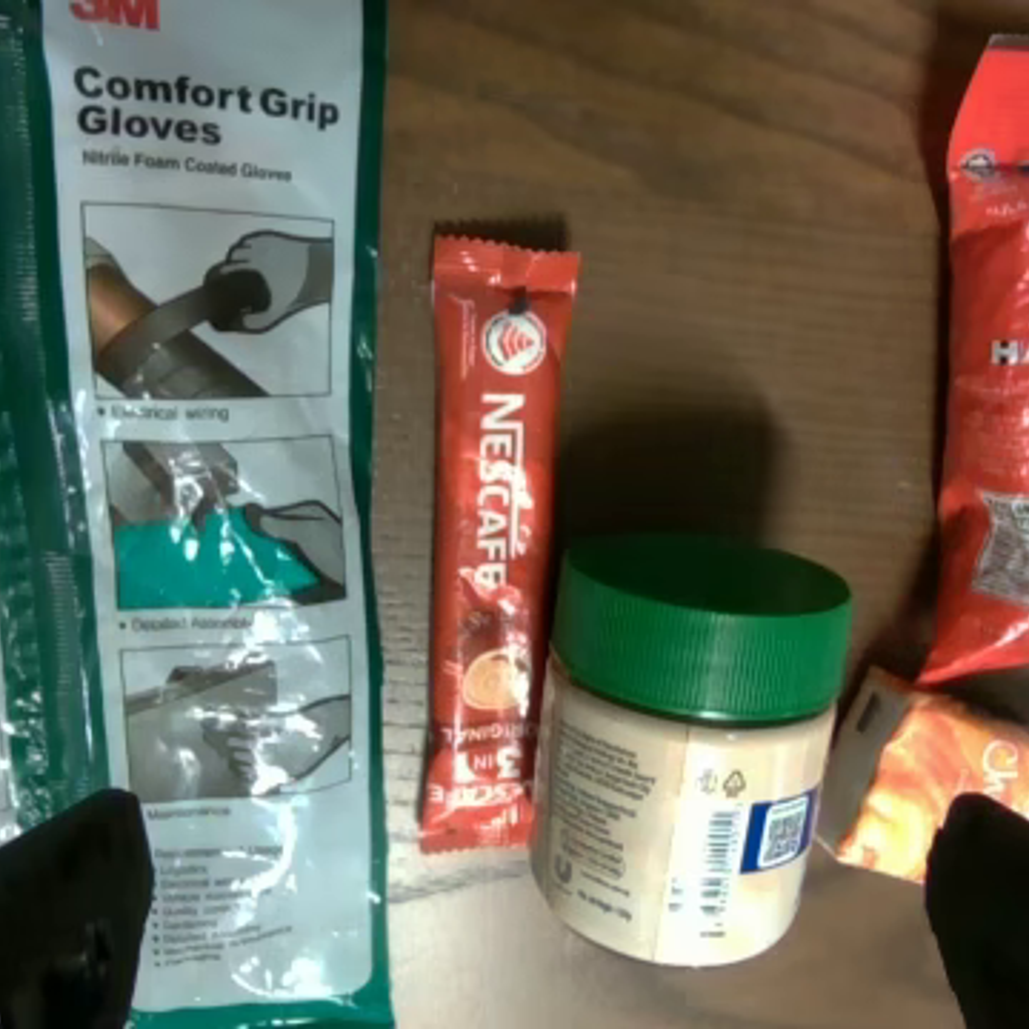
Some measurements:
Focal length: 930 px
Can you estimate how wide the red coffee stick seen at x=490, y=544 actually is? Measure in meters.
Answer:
0.027 meters
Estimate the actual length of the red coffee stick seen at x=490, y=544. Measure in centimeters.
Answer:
15.7 centimeters
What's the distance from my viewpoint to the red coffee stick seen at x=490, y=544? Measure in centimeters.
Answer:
22.2 centimeters
